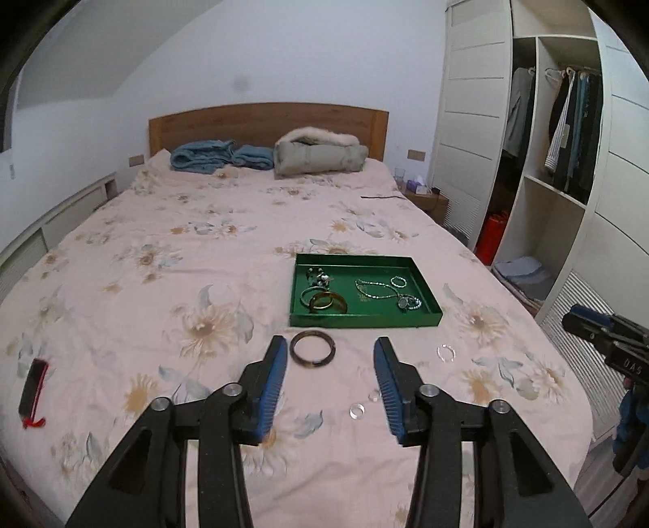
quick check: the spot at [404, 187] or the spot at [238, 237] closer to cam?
spot at [238, 237]
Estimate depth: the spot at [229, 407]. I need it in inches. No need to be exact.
3
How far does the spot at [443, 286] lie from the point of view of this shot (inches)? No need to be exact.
23
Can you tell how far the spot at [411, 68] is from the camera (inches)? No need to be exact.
54
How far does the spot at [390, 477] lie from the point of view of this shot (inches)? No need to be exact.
9
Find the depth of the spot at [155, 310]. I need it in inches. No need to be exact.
17
